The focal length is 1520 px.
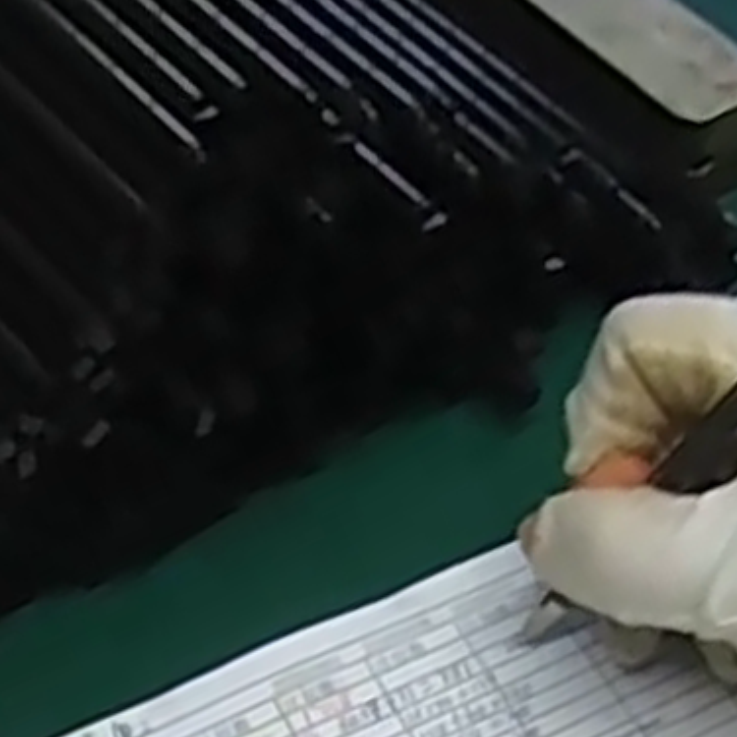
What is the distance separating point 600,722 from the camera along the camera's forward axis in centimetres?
29.5

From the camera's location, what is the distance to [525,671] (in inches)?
11.89

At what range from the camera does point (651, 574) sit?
0.856 feet

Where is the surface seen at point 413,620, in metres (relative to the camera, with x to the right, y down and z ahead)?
(0.009, 0.052, 0.312)

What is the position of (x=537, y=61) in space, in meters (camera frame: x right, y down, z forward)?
(0.046, -0.083, 0.424)

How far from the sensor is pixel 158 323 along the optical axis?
291 mm

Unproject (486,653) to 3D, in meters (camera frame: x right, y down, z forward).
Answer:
(0.024, 0.058, 0.306)

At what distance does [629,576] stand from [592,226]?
0.110 metres

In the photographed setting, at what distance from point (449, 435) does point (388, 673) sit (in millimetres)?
63

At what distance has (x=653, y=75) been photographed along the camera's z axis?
0.391 metres

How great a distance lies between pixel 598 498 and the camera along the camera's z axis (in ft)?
0.910

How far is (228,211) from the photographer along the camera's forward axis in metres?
0.292

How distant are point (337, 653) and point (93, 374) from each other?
2.94 inches

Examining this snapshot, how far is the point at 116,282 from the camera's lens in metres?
0.284

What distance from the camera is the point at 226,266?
0.974ft
